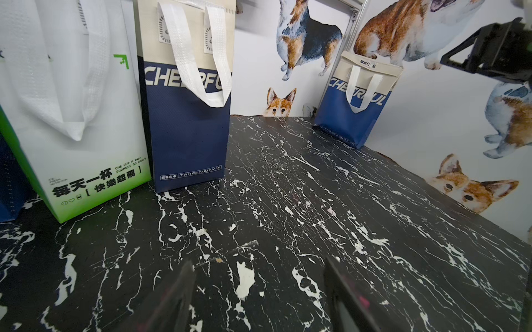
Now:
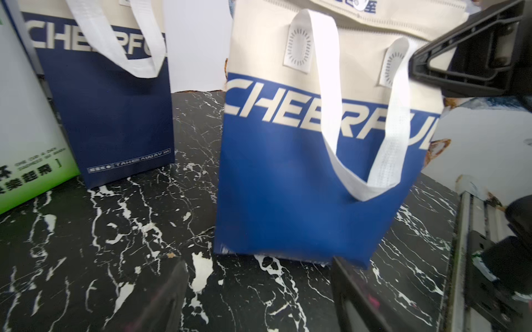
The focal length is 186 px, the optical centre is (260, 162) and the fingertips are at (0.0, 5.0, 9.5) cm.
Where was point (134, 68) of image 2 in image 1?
[208, 99]
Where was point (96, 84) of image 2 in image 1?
[178, 110]
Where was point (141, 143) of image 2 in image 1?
[201, 158]
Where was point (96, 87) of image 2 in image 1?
[178, 112]
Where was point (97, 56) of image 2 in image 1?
[184, 90]
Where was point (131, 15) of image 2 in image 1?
[211, 60]
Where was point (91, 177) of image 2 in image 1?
[160, 183]
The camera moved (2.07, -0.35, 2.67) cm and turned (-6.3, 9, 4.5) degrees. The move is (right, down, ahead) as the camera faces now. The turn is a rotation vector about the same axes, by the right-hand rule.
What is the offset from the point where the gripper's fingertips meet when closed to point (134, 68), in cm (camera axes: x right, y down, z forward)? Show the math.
Same point in image 1: (208, 99)
Lens distortion: small
With the camera's turn undone = (208, 99) rotated by (6.3, -9, -4.5) degrees = (165, 76)
Shift in x = 165 − 134 = 31 px
Pixels from centre = 165 − 260 = -95 px
Depth = (focal length × move right − pixels from centre × move ahead) ÷ shift = (186 × 2.07 − (-95) × 2.67) ÷ 31 = (385.02 − (-253.65)) ÷ 31 = 638.67 ÷ 31 = 20.6 cm
Right of the camera ≈ -14.0 cm
Down from the camera ≈ -9.8 cm
Offset = (right, down, depth) − fingertips = (-14.0, -9.8, 20.6) − (0.0, 5.0, 9.5) = (-14.0, -14.8, 11.1) cm
Between the fingers? no
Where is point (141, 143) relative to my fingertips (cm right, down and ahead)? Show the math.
Same point in image 1: (201, 158)
Lens distortion: small
With the camera's turn undone = (201, 158) rotated by (6.3, -9, -4.5) degrees = (165, 143)
Shift in x = 165 − 141 = 24 px
Pixels from centre = 165 − 260 = -95 px
Depth = (focal length × move right − pixels from centre × move ahead) ÷ shift = (186 × 2.07 − (-95) × 2.67) ÷ 24 = (385.02 − (-253.65)) ÷ 24 = 638.67 ÷ 24 = 26.6 cm
Right of the camera ≈ -17.0 cm
Down from the camera ≈ -2.5 cm
Offset = (right, down, depth) − fingertips = (-17.0, -2.5, 26.6) − (0.0, 5.0, 9.5) = (-17.0, -7.5, 17.1) cm
Between the fingers? no
